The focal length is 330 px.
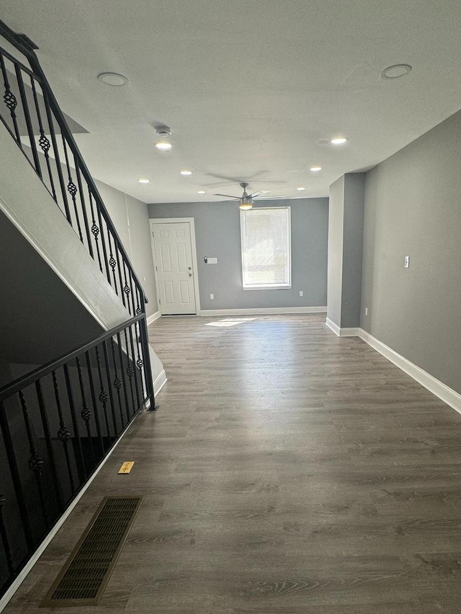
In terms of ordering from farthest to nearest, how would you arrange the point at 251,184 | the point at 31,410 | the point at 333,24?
the point at 251,184
the point at 31,410
the point at 333,24

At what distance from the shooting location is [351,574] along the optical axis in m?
1.34

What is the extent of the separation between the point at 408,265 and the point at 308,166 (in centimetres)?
196

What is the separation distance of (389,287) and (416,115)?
205 cm

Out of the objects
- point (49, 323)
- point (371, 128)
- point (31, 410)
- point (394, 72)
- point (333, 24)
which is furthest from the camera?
point (31, 410)

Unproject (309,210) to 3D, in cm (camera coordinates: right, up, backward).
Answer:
(180, 209, -737)

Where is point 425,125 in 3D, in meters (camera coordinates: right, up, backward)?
(1.88, 1.72, -3.15)

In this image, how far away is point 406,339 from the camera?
12.5 feet

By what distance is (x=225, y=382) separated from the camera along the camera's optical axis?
3.74 m

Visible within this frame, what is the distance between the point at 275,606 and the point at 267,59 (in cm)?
285

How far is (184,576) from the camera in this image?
140 cm

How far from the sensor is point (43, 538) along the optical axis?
1.63 meters

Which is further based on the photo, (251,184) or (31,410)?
(251,184)

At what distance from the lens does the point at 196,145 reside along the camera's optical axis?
12.2 feet

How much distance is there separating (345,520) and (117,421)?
2.43 m

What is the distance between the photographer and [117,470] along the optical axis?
2260 mm

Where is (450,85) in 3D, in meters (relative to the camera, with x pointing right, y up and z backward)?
(1.58, 1.57, -2.36)

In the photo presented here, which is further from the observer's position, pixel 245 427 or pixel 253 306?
pixel 253 306

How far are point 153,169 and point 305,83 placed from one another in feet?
9.31

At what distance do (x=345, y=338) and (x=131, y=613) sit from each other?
4847 millimetres

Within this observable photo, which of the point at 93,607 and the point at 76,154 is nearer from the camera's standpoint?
the point at 93,607

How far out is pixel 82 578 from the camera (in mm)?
1448

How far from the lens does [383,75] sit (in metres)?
2.22
